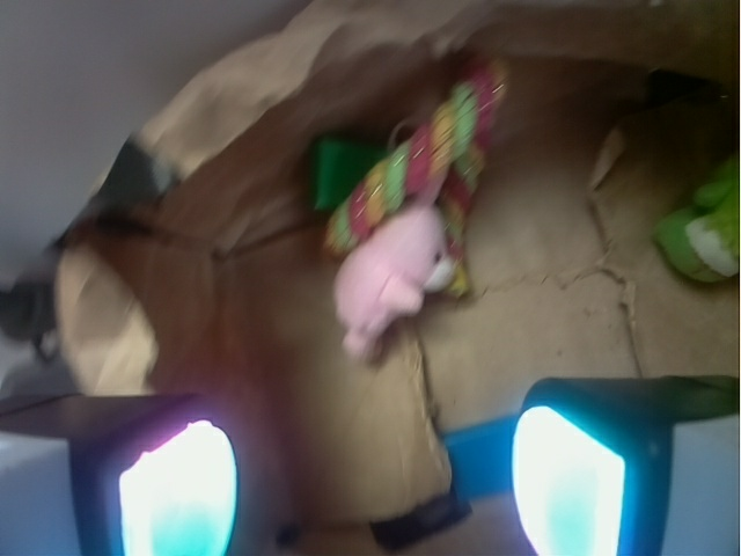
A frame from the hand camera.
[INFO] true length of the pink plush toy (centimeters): 6.1
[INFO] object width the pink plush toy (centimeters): 3.7
